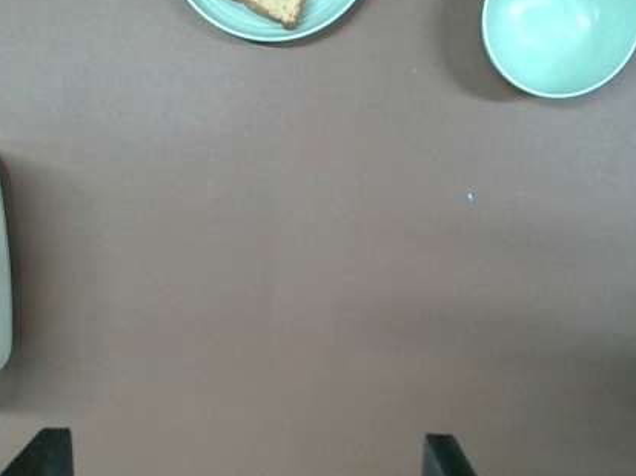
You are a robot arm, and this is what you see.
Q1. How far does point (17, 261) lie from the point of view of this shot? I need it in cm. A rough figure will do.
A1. About 61 cm

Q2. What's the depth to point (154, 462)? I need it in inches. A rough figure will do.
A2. About 25 in

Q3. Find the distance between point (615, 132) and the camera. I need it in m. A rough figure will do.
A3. About 0.58 m

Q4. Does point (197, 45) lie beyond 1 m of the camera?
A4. No

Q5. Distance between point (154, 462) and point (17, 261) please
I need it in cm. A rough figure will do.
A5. About 26 cm

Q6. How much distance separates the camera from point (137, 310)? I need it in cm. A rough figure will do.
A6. About 61 cm

